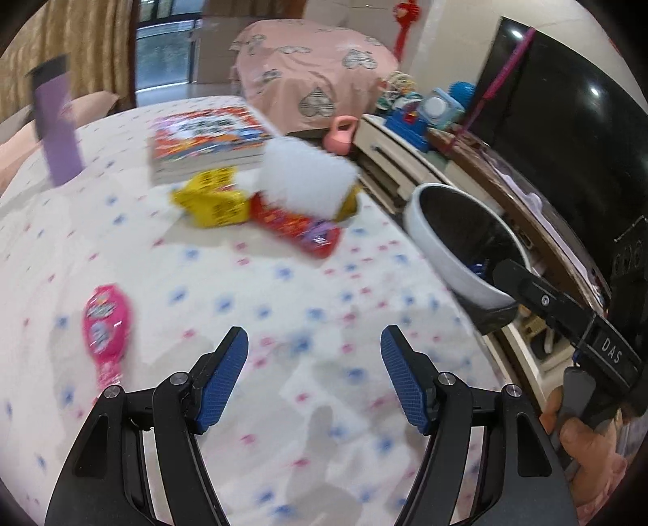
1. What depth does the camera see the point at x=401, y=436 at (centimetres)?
Somewhere near 13.6 centimetres.
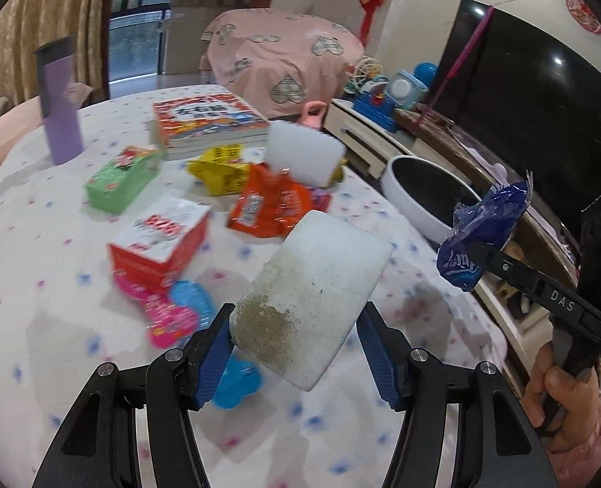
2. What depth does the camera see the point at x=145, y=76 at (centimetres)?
Somewhere near 236.0 centimetres.
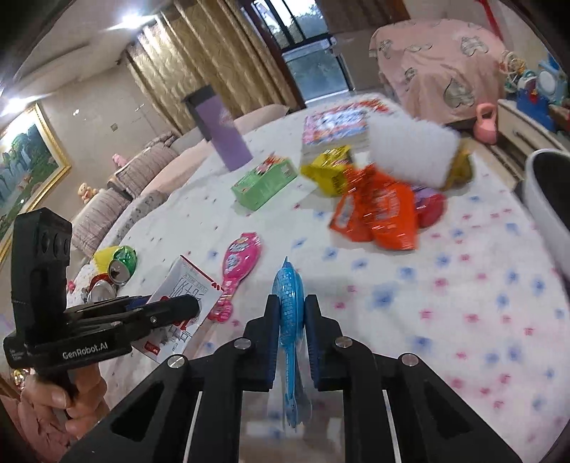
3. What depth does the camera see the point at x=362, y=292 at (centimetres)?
Somewhere near 15.2 centimetres.
